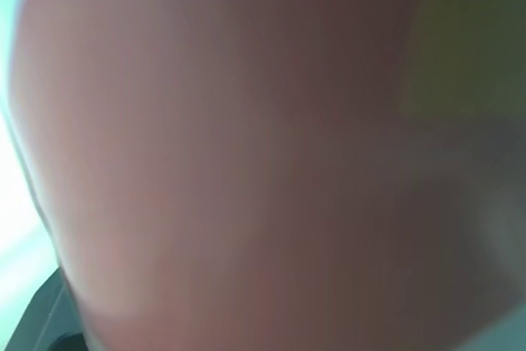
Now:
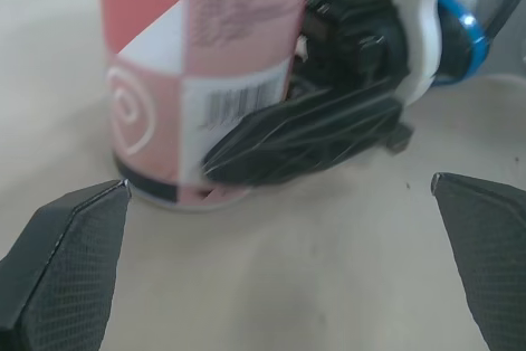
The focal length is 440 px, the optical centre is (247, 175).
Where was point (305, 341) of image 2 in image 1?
out of view
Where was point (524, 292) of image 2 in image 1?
on the gripper
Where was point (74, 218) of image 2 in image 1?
on the gripper
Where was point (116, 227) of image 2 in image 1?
on the gripper
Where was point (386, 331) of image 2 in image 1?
out of view
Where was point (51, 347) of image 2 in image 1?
on the gripper
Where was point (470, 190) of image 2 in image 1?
on the gripper
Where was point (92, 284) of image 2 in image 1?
on the gripper
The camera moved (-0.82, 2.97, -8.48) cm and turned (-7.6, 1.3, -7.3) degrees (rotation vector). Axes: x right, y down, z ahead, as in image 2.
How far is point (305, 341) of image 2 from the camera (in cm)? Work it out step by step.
In image 1: out of view, so can't triangulate
Depth ≈ 14.1 cm
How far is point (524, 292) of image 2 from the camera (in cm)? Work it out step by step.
In image 1: it moves with the camera, so can't triangulate
Depth ≈ 6.9 cm
